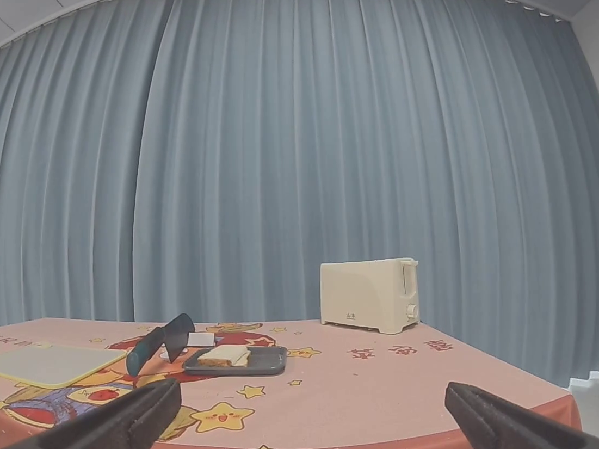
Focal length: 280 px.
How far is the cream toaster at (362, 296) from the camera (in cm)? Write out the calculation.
True size ≈ 23.4 cm
Edges: (321, 296), (417, 296)
Apparent size = 417 - 321 = 96 px
Distance from the camera = focal length × true size / apparent size = 280 × 23.4 / 96 = 68.2 cm
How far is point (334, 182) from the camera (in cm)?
131.2
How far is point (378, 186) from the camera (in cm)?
133.0
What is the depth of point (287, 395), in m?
0.323
